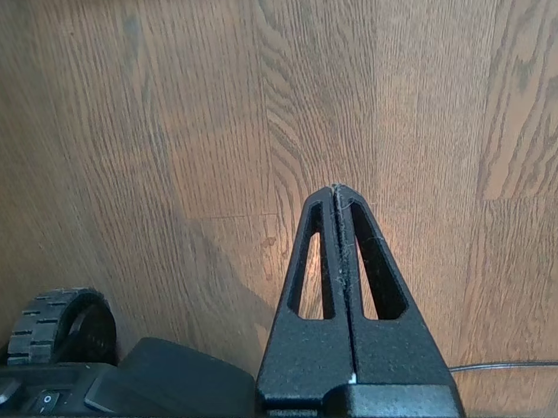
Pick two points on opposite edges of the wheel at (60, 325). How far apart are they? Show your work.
Real size ≈ 12.0 cm
Opposite edges: (15, 326), (115, 325)
Size in the image = √((115 − 15)² + (326 − 325)²) = 100 px
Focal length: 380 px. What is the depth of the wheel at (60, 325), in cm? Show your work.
Distance = focal length × real size / size in the image = 380 × 12.0 / 100 = 45.6 cm
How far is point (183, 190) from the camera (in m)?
0.47
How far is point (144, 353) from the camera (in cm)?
49.2
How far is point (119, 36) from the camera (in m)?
0.41
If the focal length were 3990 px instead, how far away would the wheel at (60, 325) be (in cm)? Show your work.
Distance = focal length × real size / size in the image = 3990 × 12.0 / 100 = 478.8 cm
